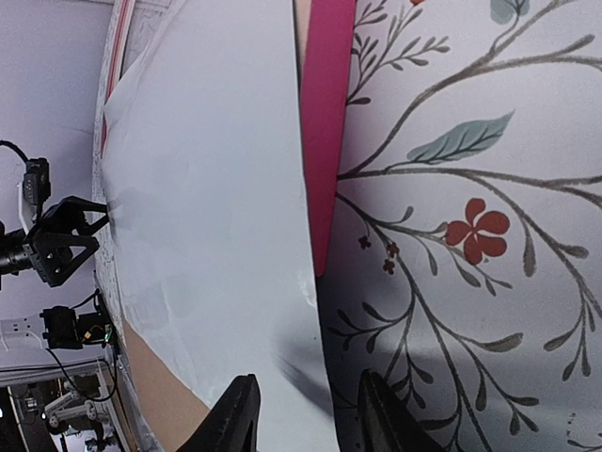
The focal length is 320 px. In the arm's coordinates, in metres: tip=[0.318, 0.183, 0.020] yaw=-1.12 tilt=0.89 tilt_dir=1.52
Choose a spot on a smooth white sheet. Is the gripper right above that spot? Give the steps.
Smooth white sheet: pixel (203, 169)
Spot straight below the gripper: (330, 376)
Gap right in the picture ≈ -0.073 m
Gap up in the picture ≈ 0.076 m
Picture right, in the arm's axes = (cos(yaw), sin(yaw)) = (cos(-1.12), sin(-1.12)) = (0.436, -0.900)
Picture up, in the arm's axes = (-sin(yaw), cos(yaw)) = (0.900, 0.436)
Move = gap right × picture right + gap up × picture up = -0.073 × (0.436, -0.900) + 0.076 × (0.900, 0.436) = (0.037, 0.099) m
Target = tip + move = (0.318, 0.183) + (0.037, 0.099) = (0.355, 0.282) m
Distance to move = √(0.037² + 0.099²) = 0.106 m
Lined up (within 0.02 m)? 0.106 ≥ 0.02, so no
